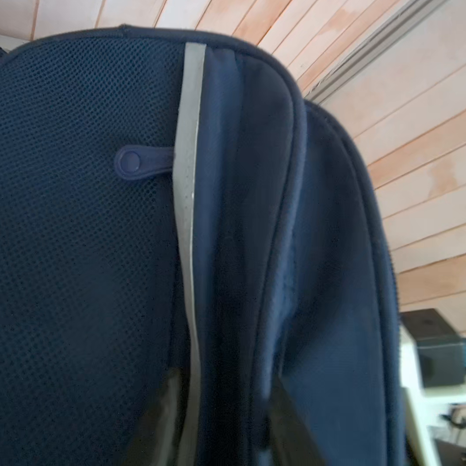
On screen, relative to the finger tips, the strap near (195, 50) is higher.
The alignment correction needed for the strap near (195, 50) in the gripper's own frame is 0.9 centimeters to the left and 8.7 centimeters up.
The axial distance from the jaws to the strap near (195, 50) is 9.2 centimeters.
